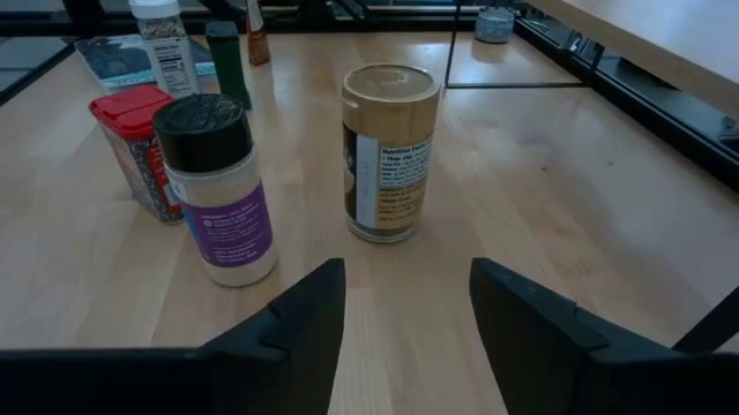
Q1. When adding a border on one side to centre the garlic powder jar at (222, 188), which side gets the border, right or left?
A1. left

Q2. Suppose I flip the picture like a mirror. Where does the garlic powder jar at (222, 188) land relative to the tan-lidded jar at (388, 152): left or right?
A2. right

